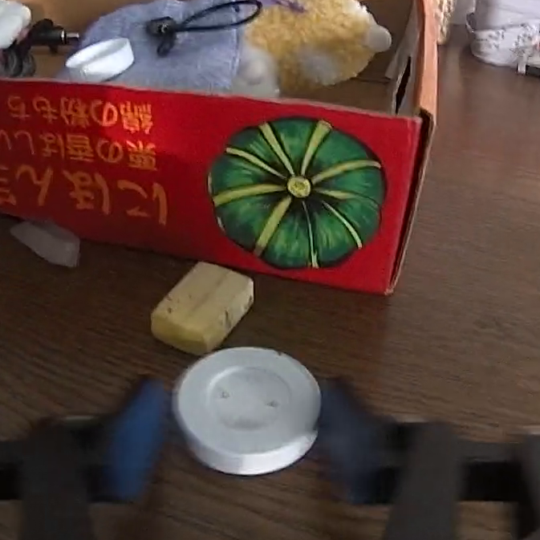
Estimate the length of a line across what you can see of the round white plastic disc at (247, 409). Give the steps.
Real span ≈ 3.3 cm
Edge pixels: (247, 347), (247, 474)
Span in the image = 474 - 347 = 127 px
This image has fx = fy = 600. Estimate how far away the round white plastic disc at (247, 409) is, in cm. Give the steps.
Depth = focal length * real span / span in the image = 600 * 3.3 / 127 = 15.6 cm
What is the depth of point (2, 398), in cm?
17.3
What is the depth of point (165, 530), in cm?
14.1
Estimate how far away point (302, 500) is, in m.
0.15
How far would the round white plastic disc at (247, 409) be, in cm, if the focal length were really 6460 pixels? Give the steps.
Depth = focal length * real span / span in the image = 6460 * 3.3 / 127 = 167.9 cm
